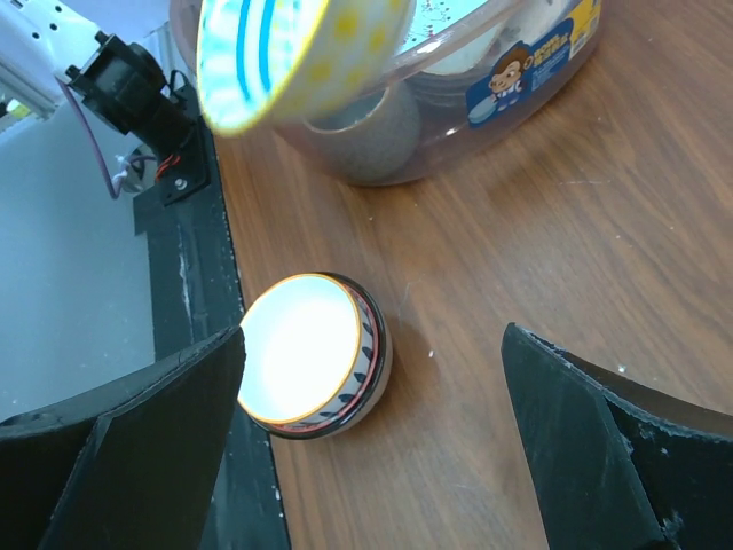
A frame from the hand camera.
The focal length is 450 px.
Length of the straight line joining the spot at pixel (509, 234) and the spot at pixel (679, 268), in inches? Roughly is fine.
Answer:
5
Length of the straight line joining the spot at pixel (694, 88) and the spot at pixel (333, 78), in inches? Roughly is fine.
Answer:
15
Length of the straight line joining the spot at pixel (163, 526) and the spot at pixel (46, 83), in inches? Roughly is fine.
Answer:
35
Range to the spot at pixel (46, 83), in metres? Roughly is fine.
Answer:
0.73
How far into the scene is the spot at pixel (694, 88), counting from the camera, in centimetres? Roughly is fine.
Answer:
38
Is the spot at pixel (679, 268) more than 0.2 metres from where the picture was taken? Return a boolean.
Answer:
true
